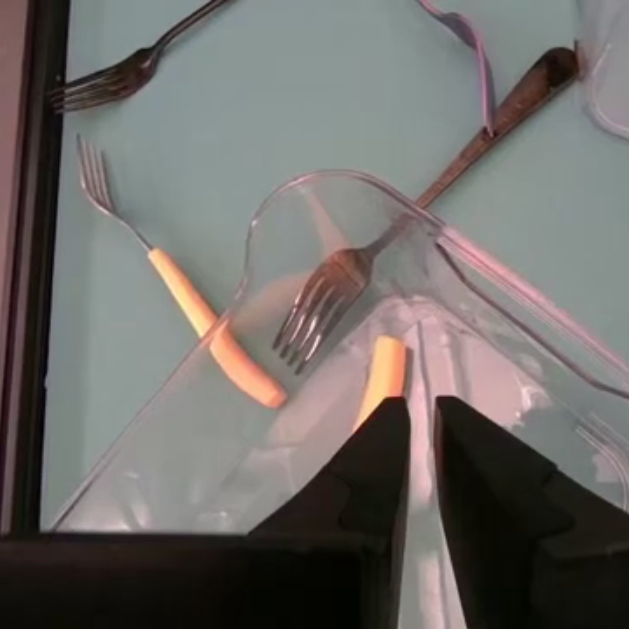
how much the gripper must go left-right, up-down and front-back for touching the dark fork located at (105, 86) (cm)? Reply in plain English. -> 17.3 cm to the left, 7.3 cm up and 28.2 cm forward, gripper frame.
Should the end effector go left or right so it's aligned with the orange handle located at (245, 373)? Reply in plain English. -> My answer: left.
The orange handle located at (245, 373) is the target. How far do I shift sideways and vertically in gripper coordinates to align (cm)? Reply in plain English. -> The sideways and vertical offset from the gripper's axis to the orange handle located at (245, 373) is 6.8 cm to the left and 6.1 cm down.
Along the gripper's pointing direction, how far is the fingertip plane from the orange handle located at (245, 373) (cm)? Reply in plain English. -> About 15.0 cm along the axis.
